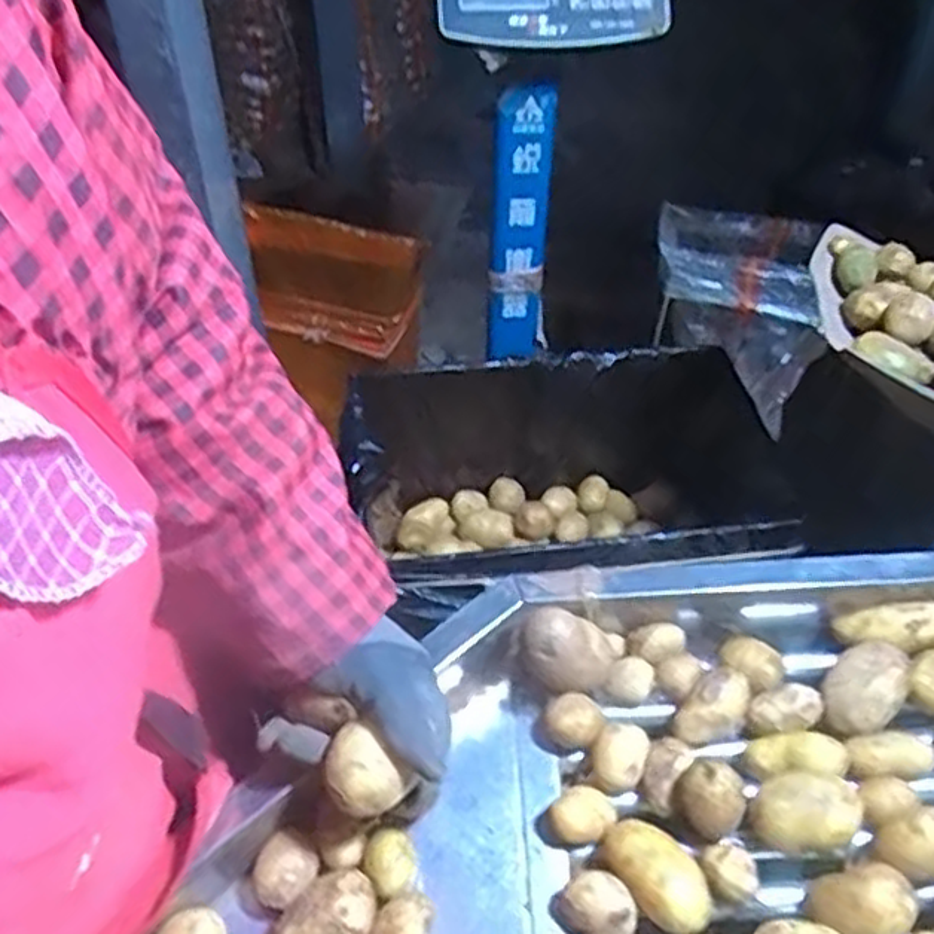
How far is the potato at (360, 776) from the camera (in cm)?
51.1
